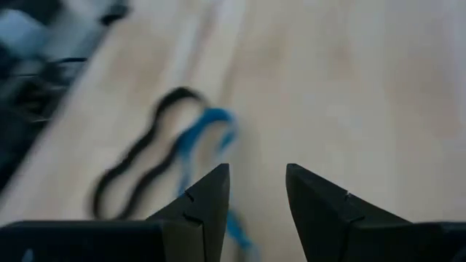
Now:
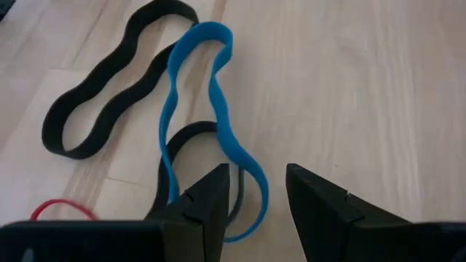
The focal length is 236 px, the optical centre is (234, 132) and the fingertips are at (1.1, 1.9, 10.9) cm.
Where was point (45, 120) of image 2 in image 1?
[87, 192]
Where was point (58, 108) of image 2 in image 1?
[97, 183]
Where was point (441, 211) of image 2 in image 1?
out of view
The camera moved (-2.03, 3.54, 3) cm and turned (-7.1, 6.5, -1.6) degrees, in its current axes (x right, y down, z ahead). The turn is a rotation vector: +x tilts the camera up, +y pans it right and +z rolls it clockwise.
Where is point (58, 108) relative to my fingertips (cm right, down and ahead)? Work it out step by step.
Match in image 1: (97, 183)
Lens distortion: small
Corrected for the turn = (97, 183) rotated by (7.1, -6.5, 1.6) degrees = (60, 151)
Disparity in y = 151 - 108 = 43 px
Pixels from centre = 151 - 132 = 19 px
Depth = (focal length * move down - pixels from centre * move ahead) / disparity = (236 * 3.54 - 19 * 3) / 43 = (835.44 - 57) / 43 = 778.44 / 43 = 18.1 cm
Right of the camera: about -13.7 cm
Down from the camera: about -1.8 cm
Offset = (right, down, depth) - fingertips = (-13.7, -1.8, 18.1) - (1.1, 1.9, 10.9) = (-14.8, -3.7, 7.2) cm
Is that point where the fingertips would close? no
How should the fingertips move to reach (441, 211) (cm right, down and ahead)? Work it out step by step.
Match in image 1: out of view, so can't triangulate
Depth by eye: about 12.0 cm
Right of the camera: about 10.7 cm
Down from the camera: about 4.1 cm
Offset = (right, down, depth) - fingertips = (10.7, 4.1, 12.0) - (1.1, 1.9, 10.9) = (9.6, 2.2, 1.1) cm
Is that point where the fingertips would close? no
